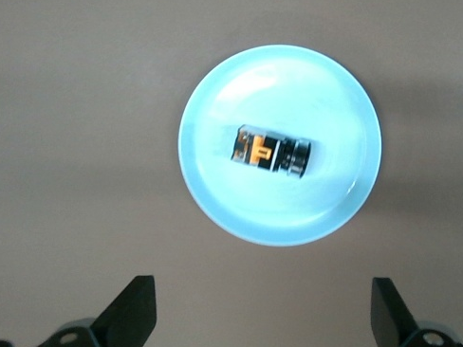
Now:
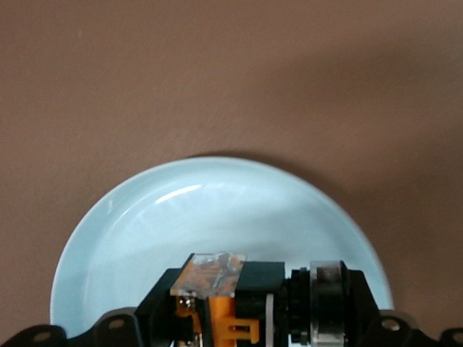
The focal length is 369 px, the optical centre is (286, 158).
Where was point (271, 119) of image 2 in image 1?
[350, 45]
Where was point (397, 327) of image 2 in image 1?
on the gripper
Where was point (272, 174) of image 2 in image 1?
[342, 74]
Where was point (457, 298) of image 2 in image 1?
[413, 185]
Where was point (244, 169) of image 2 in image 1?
[328, 66]
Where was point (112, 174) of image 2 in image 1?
[244, 43]
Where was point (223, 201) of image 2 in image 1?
[306, 81]
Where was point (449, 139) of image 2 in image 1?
[443, 93]
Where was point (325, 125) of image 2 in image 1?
[379, 59]
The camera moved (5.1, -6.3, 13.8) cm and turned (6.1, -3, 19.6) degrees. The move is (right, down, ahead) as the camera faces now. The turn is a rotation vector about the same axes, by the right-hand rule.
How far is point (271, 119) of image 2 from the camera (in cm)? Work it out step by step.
Match in image 1: (350, 45)
Lens distortion: small
With the camera's turn undone = (350, 45) rotated by (-6.1, 3, -19.6) degrees = (333, 68)
Parallax in x = 333 − 271 = 62 px
Pixels from centre = 333 − 286 = 47 px
Depth = (focal length × move right − pixels from centre × move ahead) / parallax = (369 × 5.1 − 47 × 13.8) / 62 = (1881.9 − 648.6) / 62 = 1233.3 / 62 = 19.9 cm
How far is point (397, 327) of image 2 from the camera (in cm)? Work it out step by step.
Match in image 1: it moves with the camera, so can't triangulate
Depth by eye ≈ 11.0 cm
